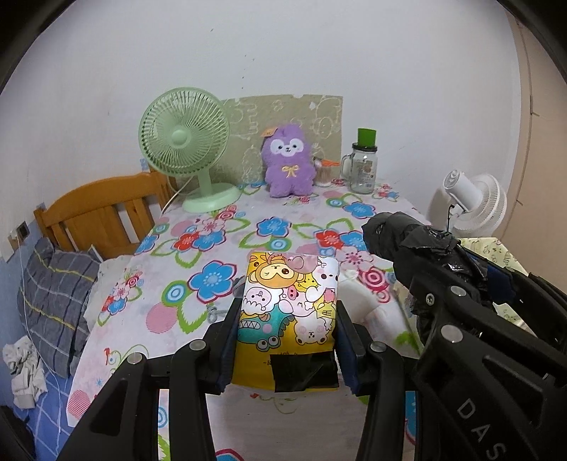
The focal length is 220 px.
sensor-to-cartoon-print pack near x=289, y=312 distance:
10 centimetres.
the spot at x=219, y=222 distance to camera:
49 centimetres.
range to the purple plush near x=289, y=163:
55 centimetres.
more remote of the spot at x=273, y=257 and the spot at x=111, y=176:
The spot at x=111, y=176.
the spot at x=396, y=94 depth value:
53 centimetres.
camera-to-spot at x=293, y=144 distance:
56 centimetres.
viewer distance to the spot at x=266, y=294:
11 centimetres.
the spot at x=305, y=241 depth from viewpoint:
41 centimetres.
